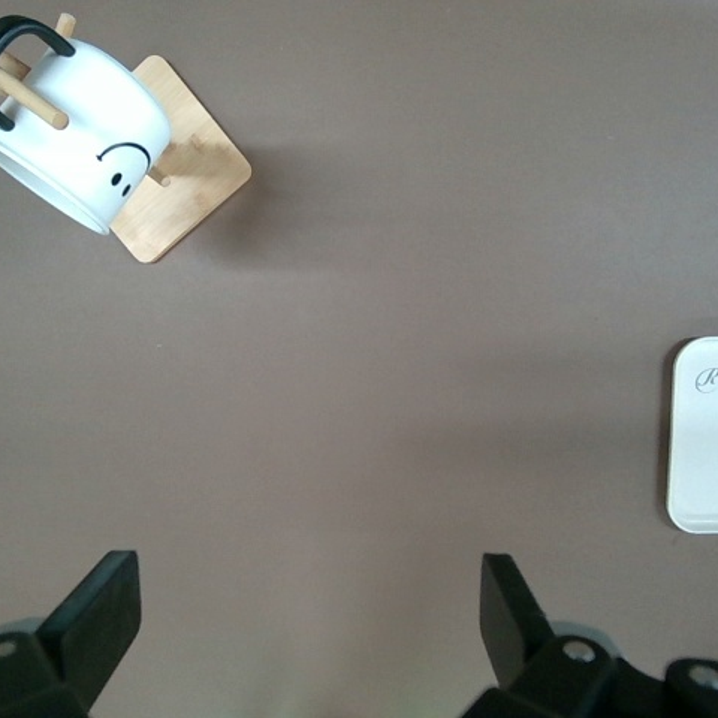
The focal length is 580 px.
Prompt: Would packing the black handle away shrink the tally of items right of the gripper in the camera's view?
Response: no

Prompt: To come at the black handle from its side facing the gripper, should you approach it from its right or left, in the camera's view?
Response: right

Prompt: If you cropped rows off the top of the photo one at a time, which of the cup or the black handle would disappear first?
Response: the black handle

